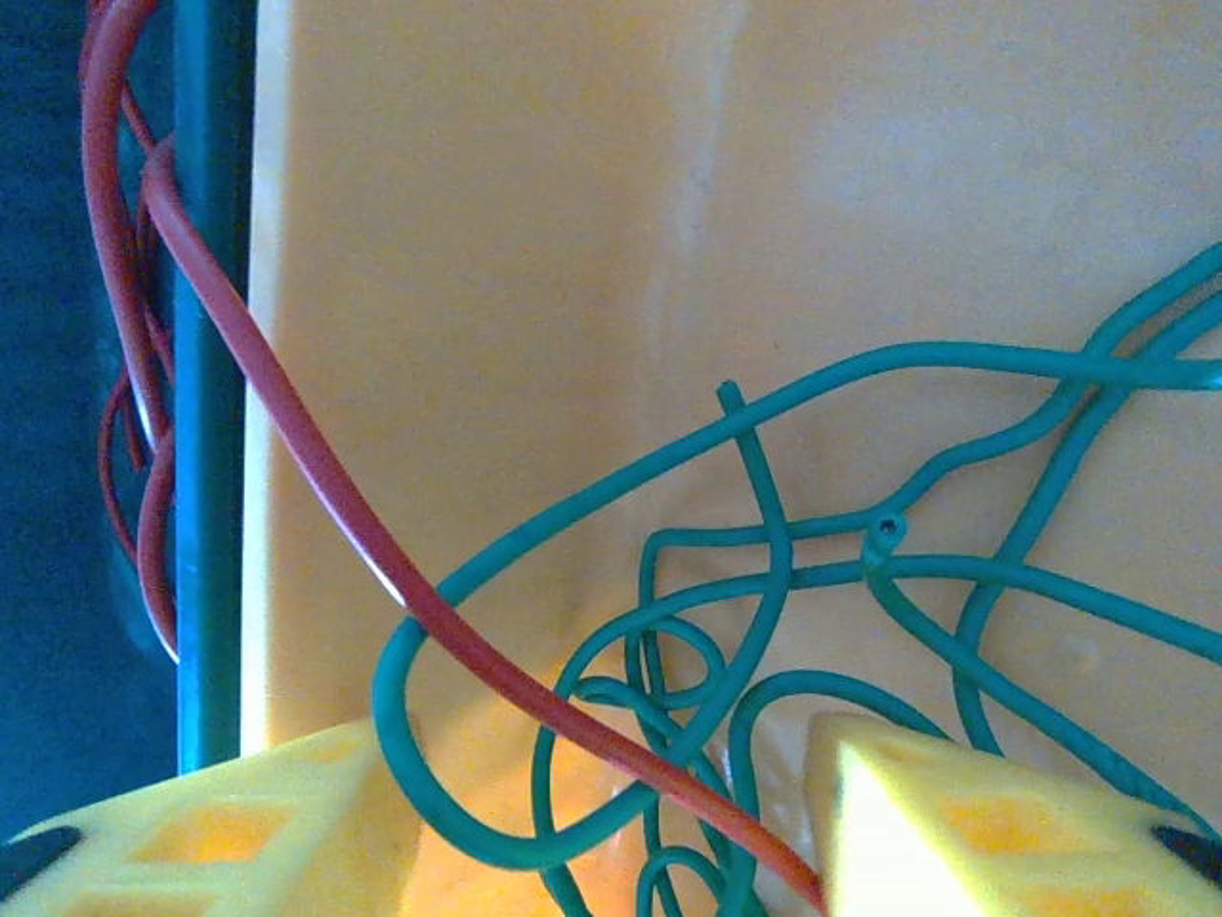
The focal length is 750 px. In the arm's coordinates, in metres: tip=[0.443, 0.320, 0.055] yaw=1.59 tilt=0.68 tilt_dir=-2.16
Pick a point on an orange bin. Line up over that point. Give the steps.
Orange bin: at (535, 230)
Spot straight below the gripper: (616, 750)
Offset right in the image: about -0.016 m
Offset up in the image: about 0.066 m
Image right, in the arm's axes = (cos(yaw), sin(yaw)) = (cos(1.59), sin(1.59)) = (-0.019, 1.000)
Image up, in the arm's axes = (-sin(yaw), cos(yaw)) = (-1.000, -0.019)
Move = offset right * image right + offset up * image up = -0.016 * (-0.019, 1.000) + 0.066 * (-1.000, -0.019) = (-0.066, -0.017) m
New position = tip + move = (0.443, 0.320) + (-0.066, -0.017) = (0.377, 0.303) m
Length of the move = sqrt((-0.066)^2 + (-0.017)^2) = 0.068 m
Lined up before the move (within 0.02 m)? 0.068 >= 0.02, so no
